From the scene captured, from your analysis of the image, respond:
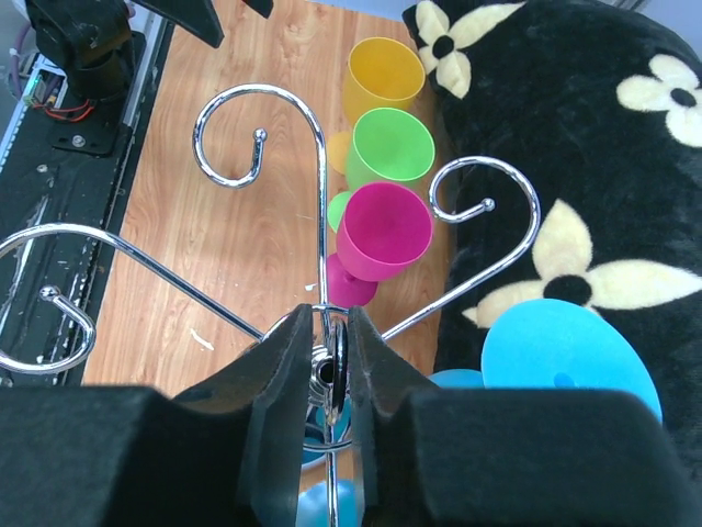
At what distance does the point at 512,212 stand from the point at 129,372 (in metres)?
0.423

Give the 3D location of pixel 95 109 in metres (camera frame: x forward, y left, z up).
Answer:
(0.530, 0.316, 0.190)

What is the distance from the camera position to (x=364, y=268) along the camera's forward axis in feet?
1.283

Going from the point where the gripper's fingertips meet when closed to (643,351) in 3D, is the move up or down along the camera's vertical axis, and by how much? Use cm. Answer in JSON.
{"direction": "down", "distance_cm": 5.0}

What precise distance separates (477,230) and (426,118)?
28.7 cm

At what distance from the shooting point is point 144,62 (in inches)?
22.84

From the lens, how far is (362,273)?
1.335 ft

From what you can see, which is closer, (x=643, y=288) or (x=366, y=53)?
(x=643, y=288)

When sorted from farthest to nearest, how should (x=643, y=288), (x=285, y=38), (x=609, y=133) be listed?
(x=285, y=38) → (x=609, y=133) → (x=643, y=288)

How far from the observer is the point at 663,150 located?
0.373 metres

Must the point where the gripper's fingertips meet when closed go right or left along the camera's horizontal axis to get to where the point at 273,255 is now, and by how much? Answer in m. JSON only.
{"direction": "left", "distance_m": 0.085}

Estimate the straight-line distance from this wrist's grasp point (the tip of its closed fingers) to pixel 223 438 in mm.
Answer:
97

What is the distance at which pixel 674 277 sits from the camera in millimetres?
331

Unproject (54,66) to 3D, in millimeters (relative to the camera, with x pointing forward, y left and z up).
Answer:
(546, 380, 251)

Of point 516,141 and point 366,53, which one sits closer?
point 516,141

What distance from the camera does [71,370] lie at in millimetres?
435

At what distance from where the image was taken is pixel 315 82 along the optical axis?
24.85 inches

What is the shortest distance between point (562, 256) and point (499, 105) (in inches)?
7.63

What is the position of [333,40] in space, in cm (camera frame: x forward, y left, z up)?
(66.9, 2.2, 34.8)

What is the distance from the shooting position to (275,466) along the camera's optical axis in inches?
3.53

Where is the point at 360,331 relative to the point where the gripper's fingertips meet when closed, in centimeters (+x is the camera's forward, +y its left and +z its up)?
(-2.9, -1.0, 0.0)

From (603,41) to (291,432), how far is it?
497 mm

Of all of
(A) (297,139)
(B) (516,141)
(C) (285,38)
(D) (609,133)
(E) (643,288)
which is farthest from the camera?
(C) (285,38)

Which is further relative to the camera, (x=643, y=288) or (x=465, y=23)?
(x=465, y=23)

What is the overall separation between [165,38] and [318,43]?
22.4 centimetres

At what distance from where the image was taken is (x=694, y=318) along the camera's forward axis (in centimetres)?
32.2

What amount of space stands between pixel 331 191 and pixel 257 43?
0.871 ft
